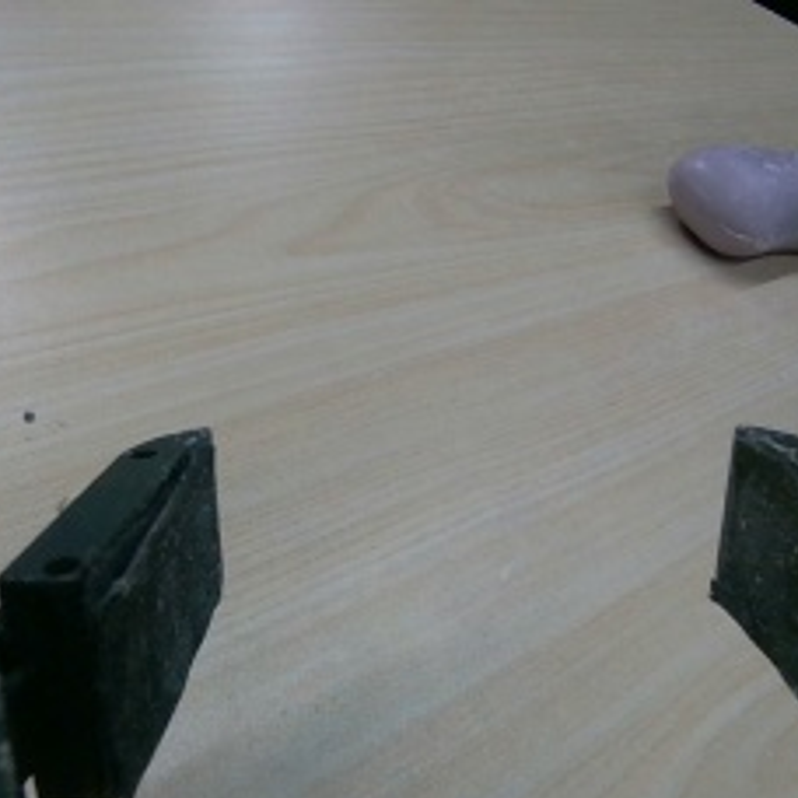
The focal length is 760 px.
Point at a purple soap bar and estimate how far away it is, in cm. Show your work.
Position in the image: (764, 201)
Opposite edges: (782, 152), (782, 250)
Span in pixels = 250 − 152 = 98 px
Physical span ≈ 3.7 cm
Depth = focal length × physical span / span in pixels = 760 × 3.7 / 98 = 28.7 cm
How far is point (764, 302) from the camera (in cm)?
27.9
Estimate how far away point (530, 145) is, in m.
0.32
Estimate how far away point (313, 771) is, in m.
0.13
